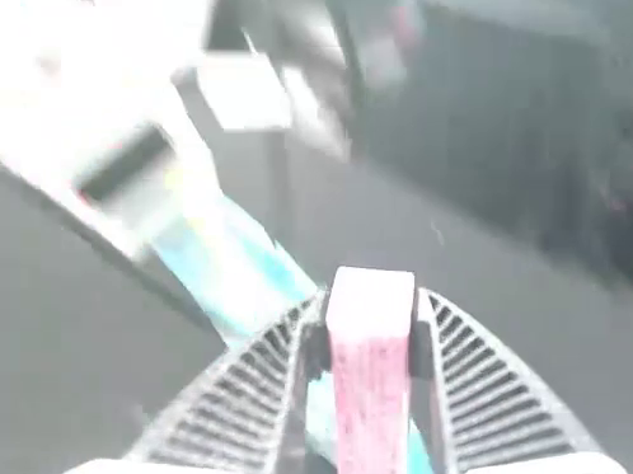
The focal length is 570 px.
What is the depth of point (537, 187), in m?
0.842
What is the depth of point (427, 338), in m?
0.115
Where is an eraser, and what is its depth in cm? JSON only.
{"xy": [370, 414], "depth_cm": 13.1}
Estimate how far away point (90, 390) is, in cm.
39.3
